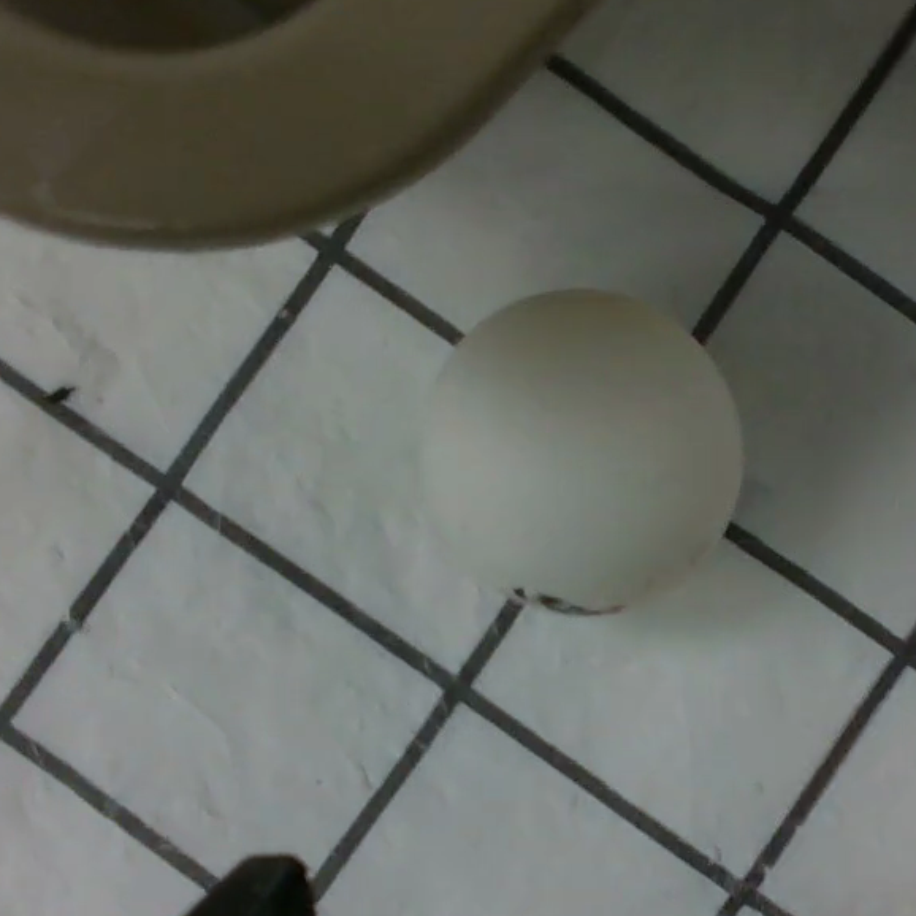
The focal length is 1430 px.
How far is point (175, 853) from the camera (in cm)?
19.3
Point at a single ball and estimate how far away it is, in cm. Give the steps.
Location: (585, 447)
Endpoints: (557, 611), (610, 292)
Apparent span = √((610 − 557)² + (611 − 292)²) = 323 px
Real span ≈ 3.9 cm
Depth = focal length × real span / apparent span = 1430 × 3.9 / 323 = 17.3 cm
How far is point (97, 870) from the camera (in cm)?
19.3
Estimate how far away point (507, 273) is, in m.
0.20
